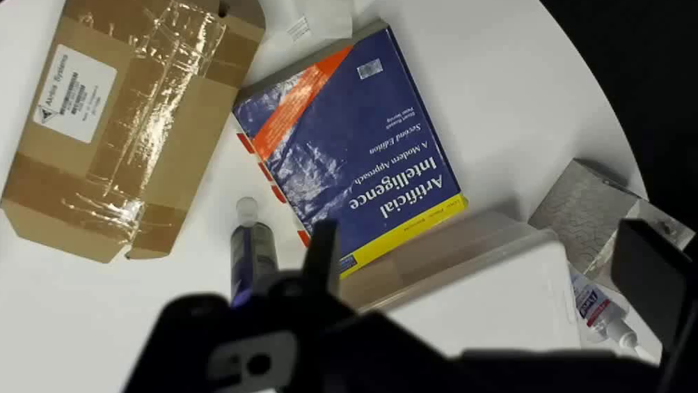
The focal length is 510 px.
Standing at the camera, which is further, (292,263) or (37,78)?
(292,263)

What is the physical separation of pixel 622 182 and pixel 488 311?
0.976 ft

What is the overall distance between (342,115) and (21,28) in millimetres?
304

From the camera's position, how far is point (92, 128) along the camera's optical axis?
0.48 meters

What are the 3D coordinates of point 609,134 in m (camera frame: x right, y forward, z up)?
(0.347, 0.659, 0.082)

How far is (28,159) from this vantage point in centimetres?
48.5

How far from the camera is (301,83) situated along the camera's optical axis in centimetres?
51.6

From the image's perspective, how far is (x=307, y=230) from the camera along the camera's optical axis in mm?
590

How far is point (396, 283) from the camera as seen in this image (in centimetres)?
59.4

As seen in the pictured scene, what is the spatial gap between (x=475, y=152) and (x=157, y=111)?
0.37 metres

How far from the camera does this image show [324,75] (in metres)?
0.52

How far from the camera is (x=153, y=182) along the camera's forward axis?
0.51 metres

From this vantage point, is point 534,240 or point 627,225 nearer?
point 627,225

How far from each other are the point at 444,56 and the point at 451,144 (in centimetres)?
10.9

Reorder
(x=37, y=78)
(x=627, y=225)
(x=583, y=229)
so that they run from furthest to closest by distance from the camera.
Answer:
(x=583, y=229), (x=37, y=78), (x=627, y=225)

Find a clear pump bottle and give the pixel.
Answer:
(600, 314)

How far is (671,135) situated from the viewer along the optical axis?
1.65m

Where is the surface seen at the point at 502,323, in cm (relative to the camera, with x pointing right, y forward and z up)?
(17.9, 59.0, -14.8)
